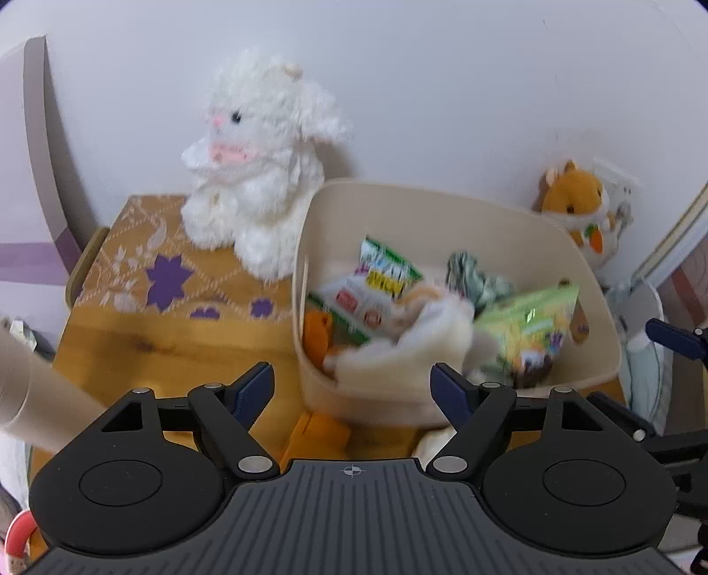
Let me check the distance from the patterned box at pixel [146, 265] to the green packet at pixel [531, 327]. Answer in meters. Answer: 0.430 m
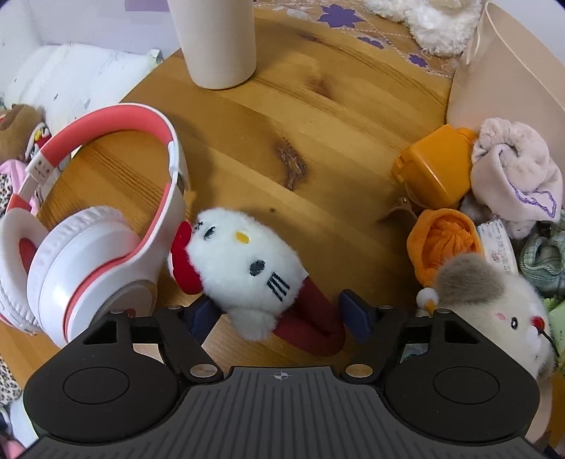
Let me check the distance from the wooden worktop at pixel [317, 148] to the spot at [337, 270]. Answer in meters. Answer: 0.092 m
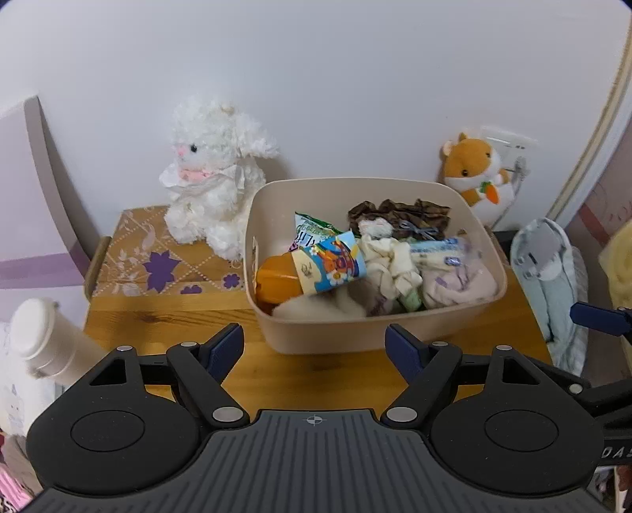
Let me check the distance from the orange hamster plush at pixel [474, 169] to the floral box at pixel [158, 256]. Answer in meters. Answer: 0.550 m
